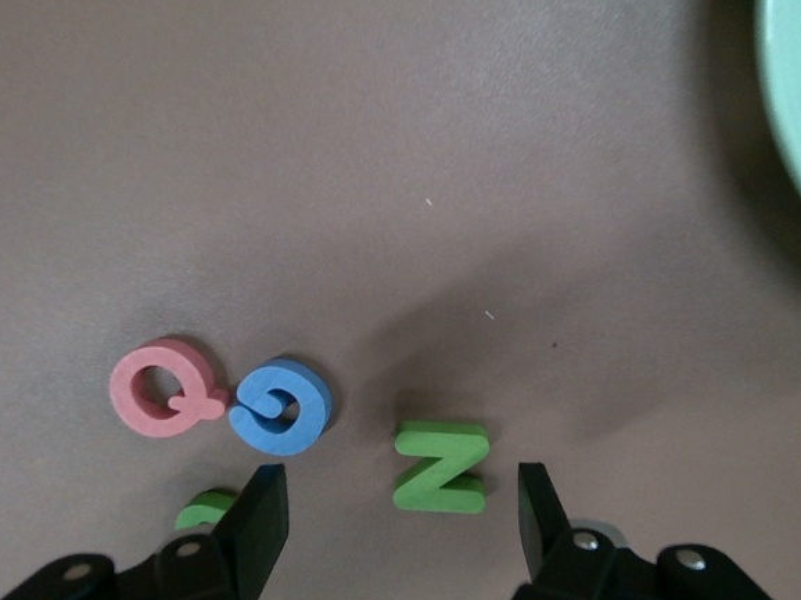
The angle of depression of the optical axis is 77°.
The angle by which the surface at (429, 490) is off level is 3°.
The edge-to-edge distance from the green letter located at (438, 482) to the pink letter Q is 57 mm.
